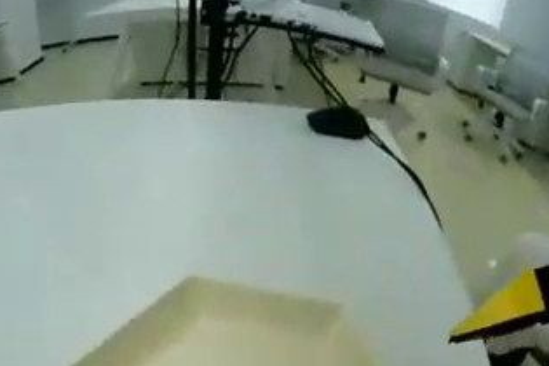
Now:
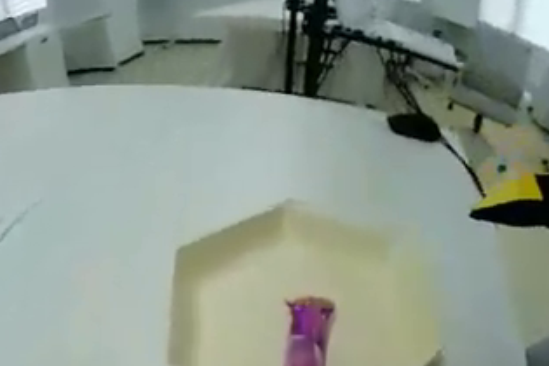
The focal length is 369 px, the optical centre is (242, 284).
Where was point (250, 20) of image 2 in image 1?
[148, 12]
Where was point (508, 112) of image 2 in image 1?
[424, 79]
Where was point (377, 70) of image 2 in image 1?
[284, 48]
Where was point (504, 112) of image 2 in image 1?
[420, 80]
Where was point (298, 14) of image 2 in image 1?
[198, 1]
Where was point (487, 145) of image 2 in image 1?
[405, 114]
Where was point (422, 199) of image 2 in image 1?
[360, 221]
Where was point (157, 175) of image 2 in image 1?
[42, 237]
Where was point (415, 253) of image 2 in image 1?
[362, 302]
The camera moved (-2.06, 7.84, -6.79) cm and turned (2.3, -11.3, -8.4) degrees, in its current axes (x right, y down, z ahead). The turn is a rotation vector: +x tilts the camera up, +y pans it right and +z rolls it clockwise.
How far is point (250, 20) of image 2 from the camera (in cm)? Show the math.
Match in image 1: (148, 12)
Lens distortion: too large to triangulate
Depth by eye ≈ 162.6 cm
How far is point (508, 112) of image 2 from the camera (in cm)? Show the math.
Match in image 1: (424, 79)
Lens distortion: too large to triangulate
Depth by eye ≈ 176.6 cm
